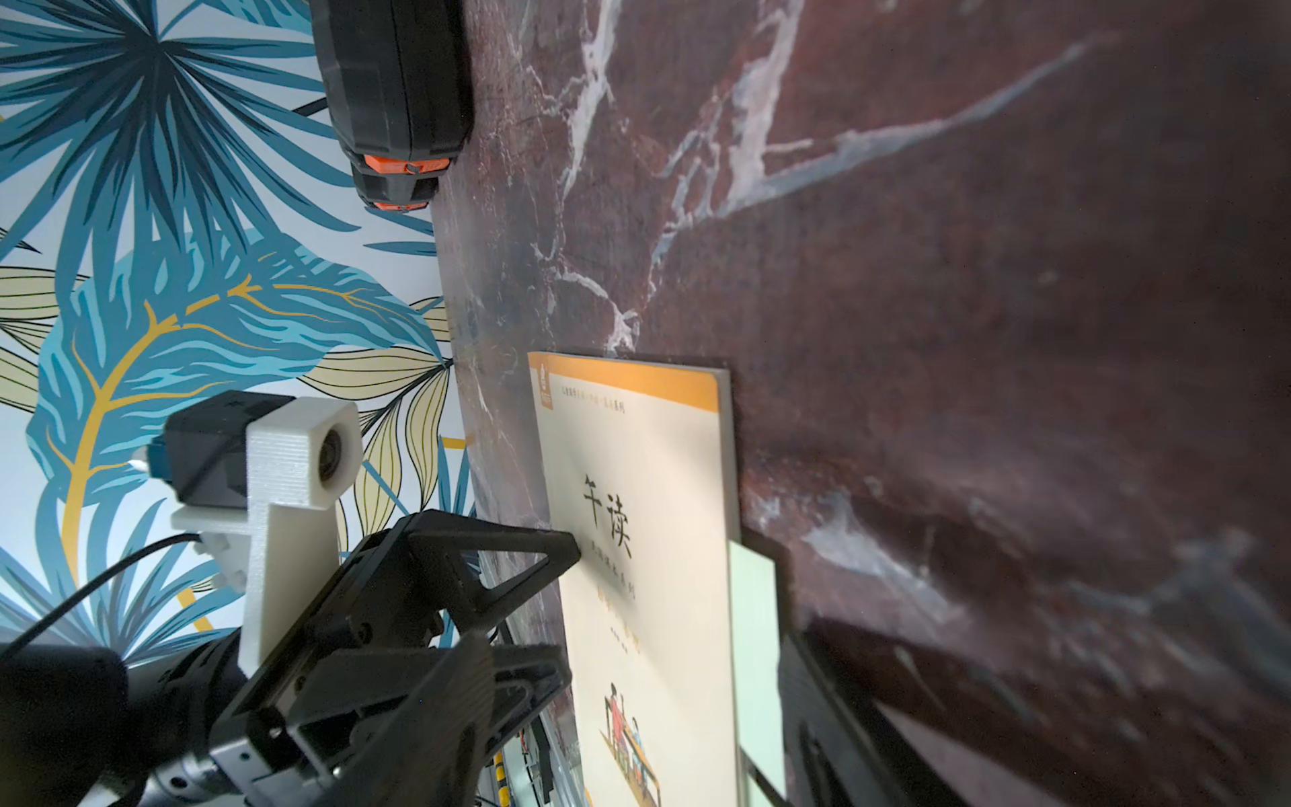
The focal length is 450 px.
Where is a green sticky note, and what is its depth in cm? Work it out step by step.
Position in the image: (755, 623)
Edges: (751, 550), (761, 771)
Apparent size = sqrt((761 - 751)^2 + (771 - 550)^2) = 221 px
Physical size ≈ 5.5 cm
Distance = focal length * physical size / apparent size = 450 * 5.5 / 221 = 11.2 cm
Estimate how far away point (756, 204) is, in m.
0.087
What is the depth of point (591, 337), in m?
0.173
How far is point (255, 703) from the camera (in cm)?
14.7
